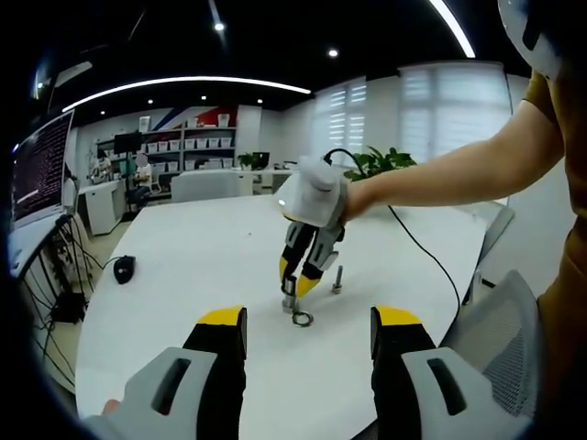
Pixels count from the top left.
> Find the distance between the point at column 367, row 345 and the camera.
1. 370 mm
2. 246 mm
2
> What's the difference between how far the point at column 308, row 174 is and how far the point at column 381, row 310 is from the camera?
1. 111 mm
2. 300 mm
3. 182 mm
1
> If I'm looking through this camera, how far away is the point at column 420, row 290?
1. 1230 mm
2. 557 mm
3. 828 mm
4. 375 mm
4
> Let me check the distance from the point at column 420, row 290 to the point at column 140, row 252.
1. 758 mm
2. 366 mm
1
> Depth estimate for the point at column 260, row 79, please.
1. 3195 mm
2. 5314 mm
1
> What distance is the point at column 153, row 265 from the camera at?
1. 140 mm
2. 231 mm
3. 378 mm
3
